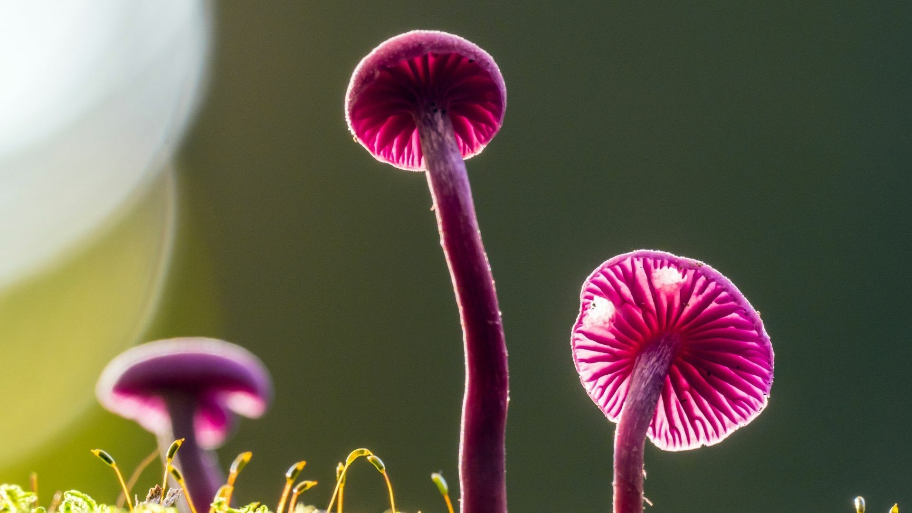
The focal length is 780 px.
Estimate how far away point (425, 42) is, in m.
0.072
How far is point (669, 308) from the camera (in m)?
0.076
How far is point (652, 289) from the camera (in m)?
0.076
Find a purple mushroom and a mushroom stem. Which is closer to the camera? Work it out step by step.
Purple mushroom: pixel (668, 358), depth ≈ 7.6 cm
Mushroom stem: pixel (192, 453), depth ≈ 10.3 cm
Depths: 7.6 < 10.3
Closer: purple mushroom
